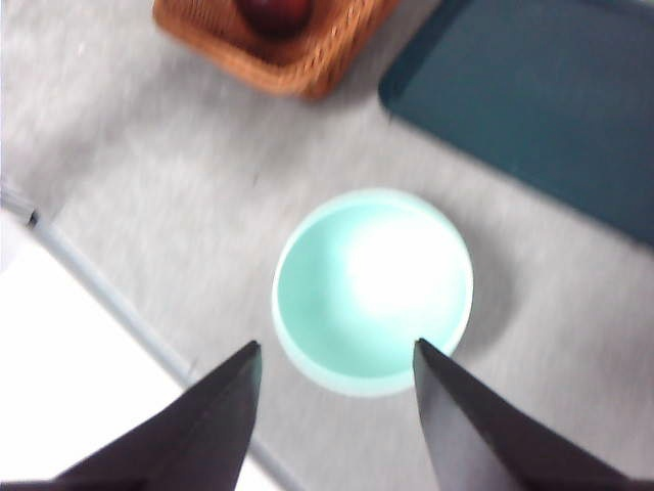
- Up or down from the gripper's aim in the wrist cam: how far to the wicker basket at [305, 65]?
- 7.1 cm up.
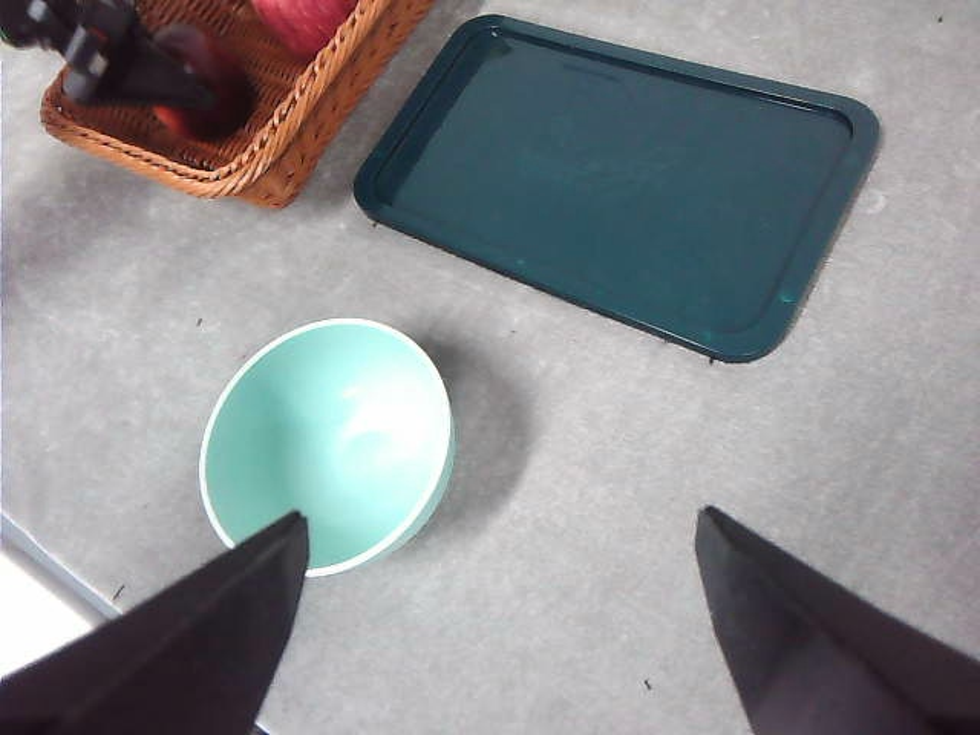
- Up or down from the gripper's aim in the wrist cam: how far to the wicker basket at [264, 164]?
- 3.7 cm up.
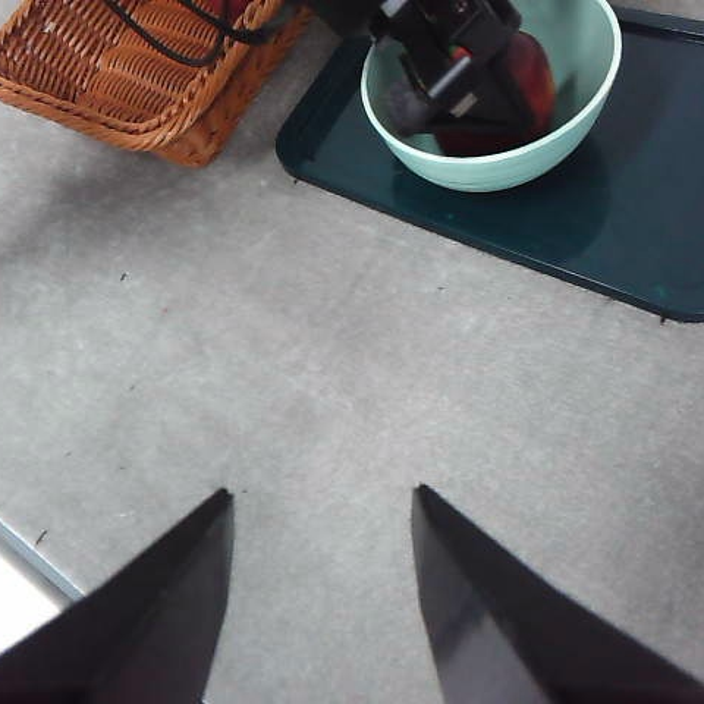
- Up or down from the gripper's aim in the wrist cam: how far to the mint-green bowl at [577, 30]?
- 10.1 cm up.
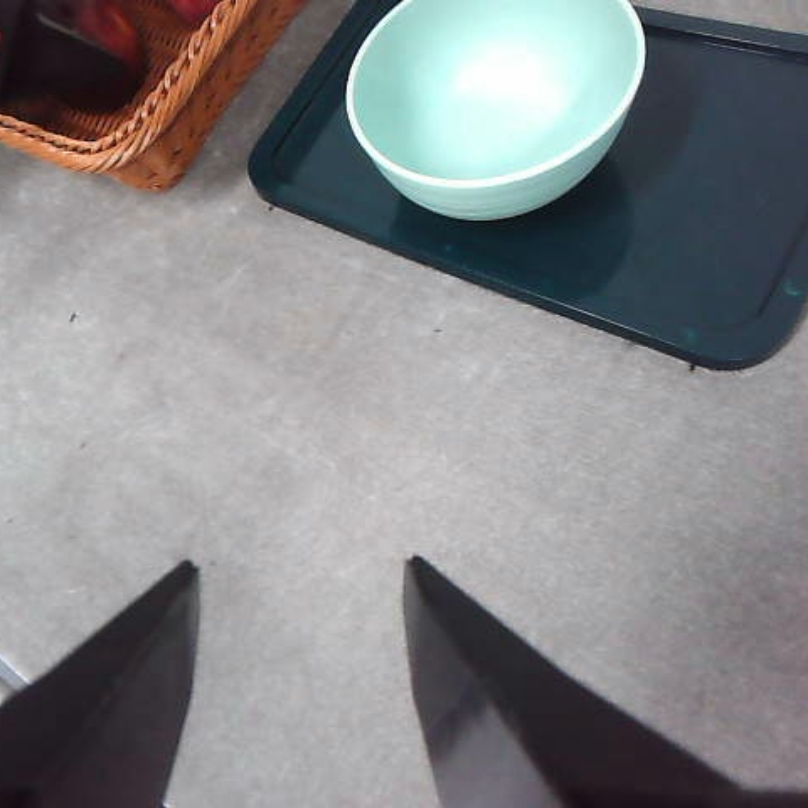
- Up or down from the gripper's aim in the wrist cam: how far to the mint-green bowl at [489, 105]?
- 7.3 cm up.
